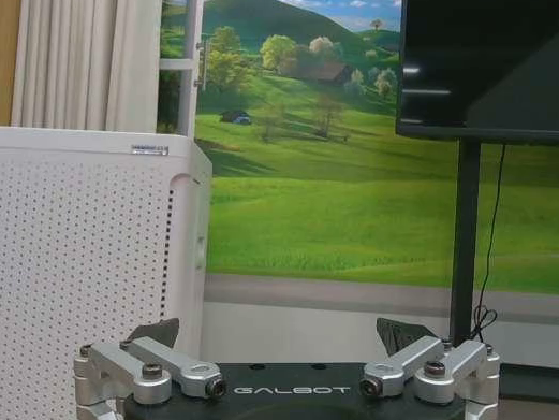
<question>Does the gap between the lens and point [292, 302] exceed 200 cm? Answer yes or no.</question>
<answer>no</answer>
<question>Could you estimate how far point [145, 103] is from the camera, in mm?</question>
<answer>It's 1174 mm away.</answer>
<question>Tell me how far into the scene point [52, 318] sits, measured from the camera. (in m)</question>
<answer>Point [52, 318] sits about 0.745 m away.</answer>
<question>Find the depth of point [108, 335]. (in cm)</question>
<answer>The depth is 74.4 cm.</answer>
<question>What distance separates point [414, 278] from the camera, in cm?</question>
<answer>It's about 122.0 cm away.</answer>
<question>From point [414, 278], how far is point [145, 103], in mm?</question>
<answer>About 906 mm.</answer>
